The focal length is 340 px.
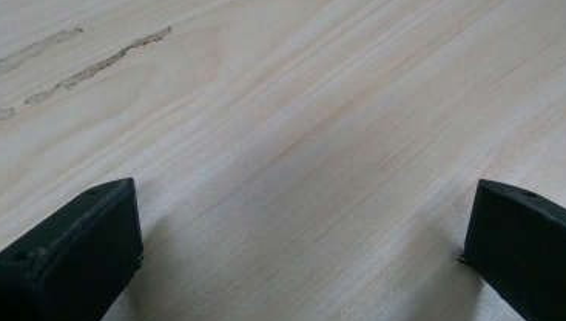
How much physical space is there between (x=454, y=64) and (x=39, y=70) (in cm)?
17.1

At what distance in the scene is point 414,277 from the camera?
102mm

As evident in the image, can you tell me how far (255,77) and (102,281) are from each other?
0.093m

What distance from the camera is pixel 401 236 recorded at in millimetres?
108

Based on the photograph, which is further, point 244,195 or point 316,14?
point 316,14

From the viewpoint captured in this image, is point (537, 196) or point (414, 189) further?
point (414, 189)

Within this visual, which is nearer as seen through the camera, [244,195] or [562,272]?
[562,272]

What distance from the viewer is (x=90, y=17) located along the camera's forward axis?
149 mm

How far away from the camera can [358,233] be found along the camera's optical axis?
10.8cm

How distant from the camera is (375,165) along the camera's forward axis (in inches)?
4.69

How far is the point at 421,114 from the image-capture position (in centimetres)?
12.9

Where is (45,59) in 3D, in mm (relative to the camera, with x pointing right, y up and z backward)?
(-99, 42, -137)

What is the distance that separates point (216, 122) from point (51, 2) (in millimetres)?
105

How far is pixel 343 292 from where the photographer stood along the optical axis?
3.93 inches

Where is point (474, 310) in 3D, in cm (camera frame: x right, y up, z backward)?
(5.6, -4.4, -9.8)

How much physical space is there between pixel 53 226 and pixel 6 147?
0.262 feet

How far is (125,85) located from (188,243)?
7.0cm

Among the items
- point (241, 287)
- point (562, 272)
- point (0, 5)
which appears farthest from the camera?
point (0, 5)

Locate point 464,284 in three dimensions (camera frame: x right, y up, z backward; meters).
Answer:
(0.055, -0.038, -0.102)

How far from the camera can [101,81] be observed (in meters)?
0.133

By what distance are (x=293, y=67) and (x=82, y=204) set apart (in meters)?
0.095

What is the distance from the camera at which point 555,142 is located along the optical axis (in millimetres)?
125

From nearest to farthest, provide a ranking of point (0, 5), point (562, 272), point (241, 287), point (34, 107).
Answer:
point (562, 272), point (241, 287), point (34, 107), point (0, 5)
